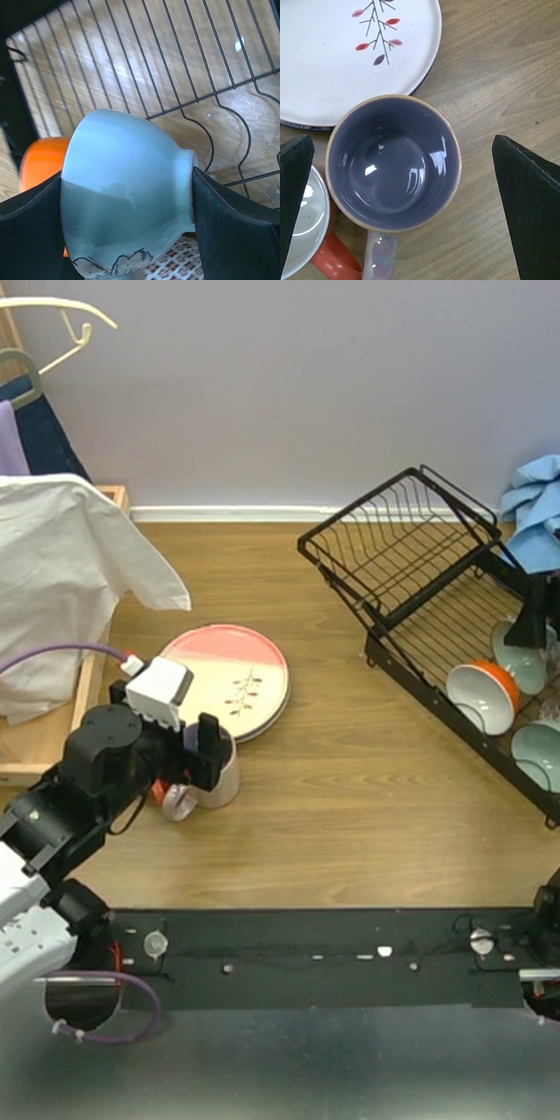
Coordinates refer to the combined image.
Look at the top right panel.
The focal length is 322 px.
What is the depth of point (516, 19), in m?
0.38
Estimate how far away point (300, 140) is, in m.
0.14
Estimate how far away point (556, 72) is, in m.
0.36
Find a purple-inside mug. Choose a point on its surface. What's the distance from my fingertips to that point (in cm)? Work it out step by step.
Where the fingertips would meet: pixel (401, 143), depth ≈ 14.9 cm
Purple-inside mug: pixel (392, 168), depth ≈ 30.3 cm
Ahead = object depth − fingertip depth = 30.3 − 14.9 = 15.4 cm
Right of the fingertips ≈ -1.5 cm
Down from the fingertips ≈ 4.4 cm
Straight-line distance = √(ahead² + right² + down²) = √(15.4² + (-1.5)² + 4.4²) = 16.1 cm
